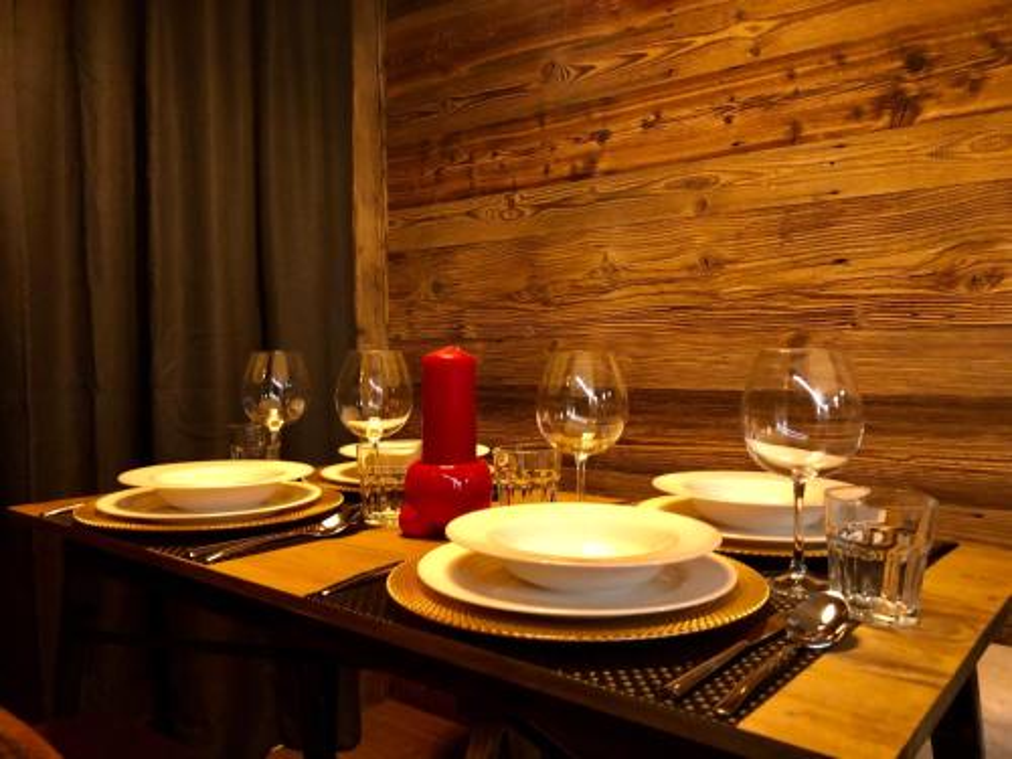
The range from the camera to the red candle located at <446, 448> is 126.8 centimetres.
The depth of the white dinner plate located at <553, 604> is 93.9 centimetres.
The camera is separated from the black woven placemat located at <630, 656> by 89.5 centimetres.
